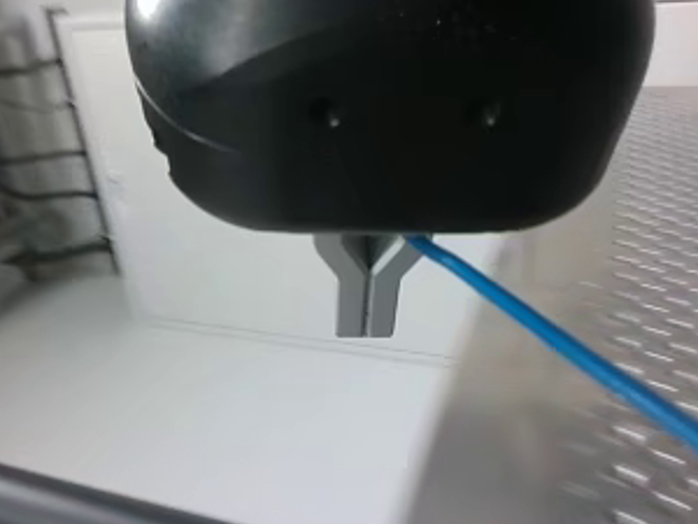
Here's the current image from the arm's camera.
distance camera to pixel (687, 399) (centimetres): 26
farther of pixel (112, 189) and pixel (3, 490): pixel (112, 189)
depth of pixel (17, 210) (centimetres): 189
Euclidean distance pixel (3, 490) to pixel (652, 513) (centimetres): 23
measured depth of pixel (668, 511) (centimetres): 21
pixel (175, 296) depth from viewpoint (centimetres): 164
distance camera to pixel (652, 513) (centimetres): 21
